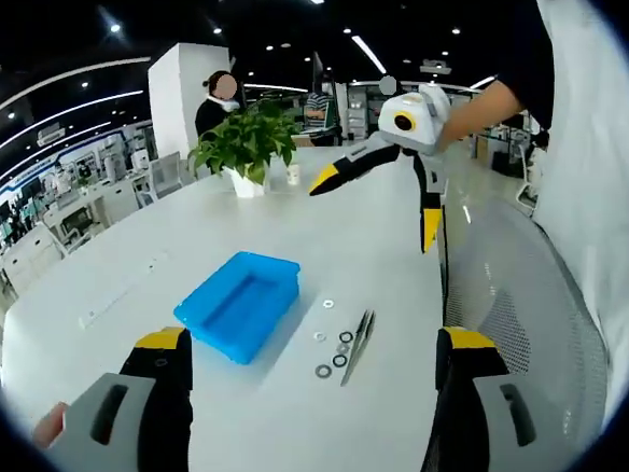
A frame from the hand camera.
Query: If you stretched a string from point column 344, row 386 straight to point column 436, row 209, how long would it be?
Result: 0.235 meters
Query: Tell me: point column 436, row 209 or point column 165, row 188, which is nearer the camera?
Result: point column 436, row 209
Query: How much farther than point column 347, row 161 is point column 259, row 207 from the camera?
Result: 0.411 meters
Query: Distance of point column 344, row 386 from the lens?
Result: 0.212 meters
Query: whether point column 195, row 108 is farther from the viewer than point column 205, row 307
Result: yes
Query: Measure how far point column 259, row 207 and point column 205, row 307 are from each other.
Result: 0.441 meters
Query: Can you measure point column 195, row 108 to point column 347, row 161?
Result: 3.372 meters
